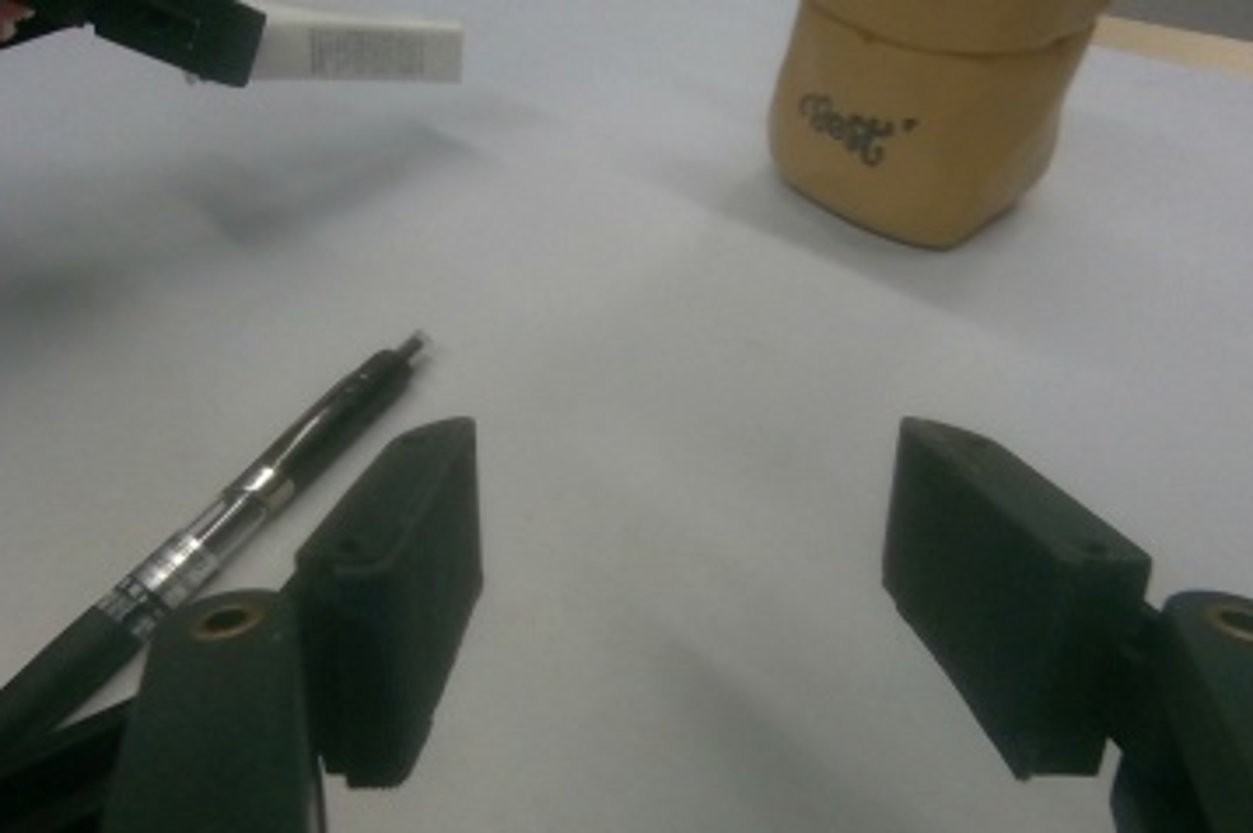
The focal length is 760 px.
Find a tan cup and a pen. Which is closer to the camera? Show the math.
Tan cup: pixel (922, 89), depth ~ 19.6 cm
Pen: pixel (106, 635), depth ~ 14.7 cm
Comparison: 14.7 < 19.6
Closer: pen
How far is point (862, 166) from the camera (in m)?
0.22
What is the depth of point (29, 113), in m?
0.34
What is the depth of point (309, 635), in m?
0.07
